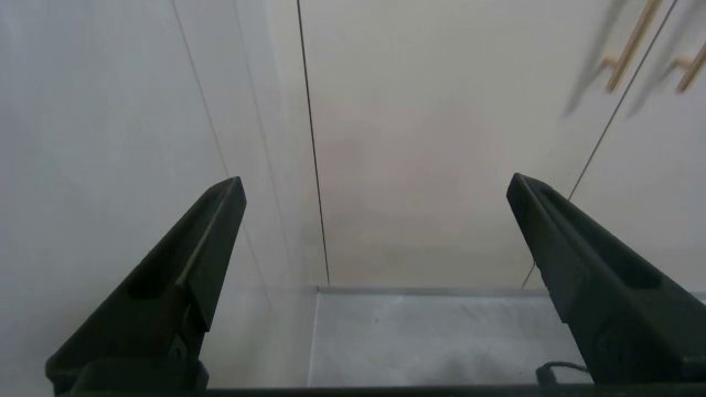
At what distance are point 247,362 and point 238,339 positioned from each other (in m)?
0.04

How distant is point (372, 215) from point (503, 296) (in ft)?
1.34

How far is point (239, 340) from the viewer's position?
0.32 m

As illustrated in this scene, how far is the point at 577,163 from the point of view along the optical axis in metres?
0.51

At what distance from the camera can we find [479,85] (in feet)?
1.42

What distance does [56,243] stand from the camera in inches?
5.02

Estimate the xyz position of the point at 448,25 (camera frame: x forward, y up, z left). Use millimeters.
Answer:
(387, 190, -105)

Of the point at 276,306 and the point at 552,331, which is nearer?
the point at 276,306

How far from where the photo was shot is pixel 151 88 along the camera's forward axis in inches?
7.12

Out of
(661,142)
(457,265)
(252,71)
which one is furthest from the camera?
(457,265)

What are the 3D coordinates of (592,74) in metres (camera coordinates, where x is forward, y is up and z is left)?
(0.414, 0.148, -0.280)

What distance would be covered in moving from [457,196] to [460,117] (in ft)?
0.47

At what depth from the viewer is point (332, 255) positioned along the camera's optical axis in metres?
0.69

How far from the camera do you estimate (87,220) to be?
0.14 meters

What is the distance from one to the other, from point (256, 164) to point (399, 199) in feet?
0.92

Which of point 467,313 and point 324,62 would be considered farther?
point 467,313

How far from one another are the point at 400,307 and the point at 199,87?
2.174 feet

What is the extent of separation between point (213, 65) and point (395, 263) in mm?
526

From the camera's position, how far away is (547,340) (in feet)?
2.41

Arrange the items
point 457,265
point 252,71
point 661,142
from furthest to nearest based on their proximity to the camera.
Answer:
1. point 457,265
2. point 661,142
3. point 252,71

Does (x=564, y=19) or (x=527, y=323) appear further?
(x=527, y=323)

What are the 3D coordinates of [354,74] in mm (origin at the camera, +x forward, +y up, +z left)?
(438, 155, -5)

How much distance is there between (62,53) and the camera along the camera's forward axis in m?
0.13
